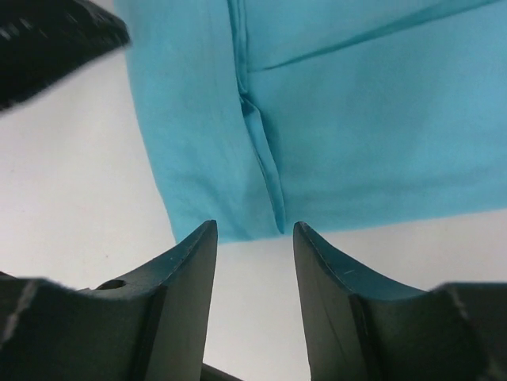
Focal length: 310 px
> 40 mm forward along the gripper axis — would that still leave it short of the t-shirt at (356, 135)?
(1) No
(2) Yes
2
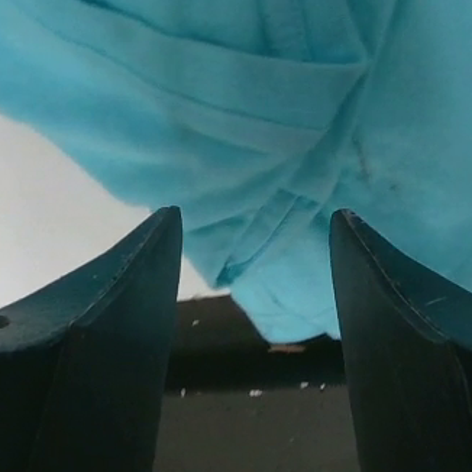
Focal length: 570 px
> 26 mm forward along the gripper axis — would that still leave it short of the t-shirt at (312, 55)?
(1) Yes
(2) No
1
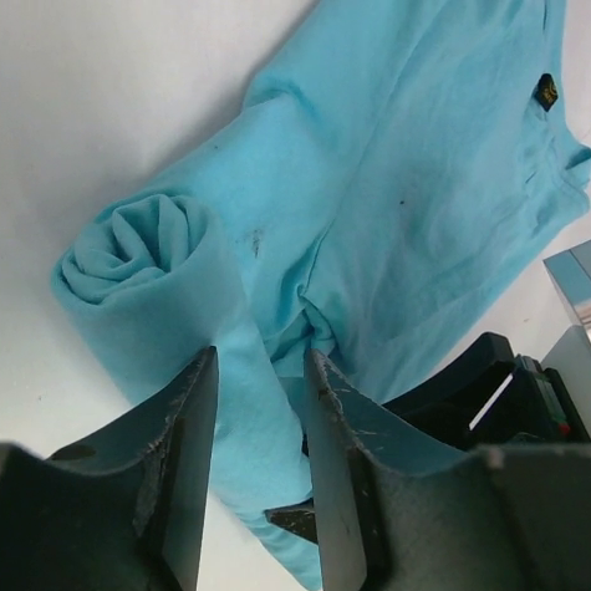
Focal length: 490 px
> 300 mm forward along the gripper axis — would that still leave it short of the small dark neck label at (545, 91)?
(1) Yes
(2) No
2
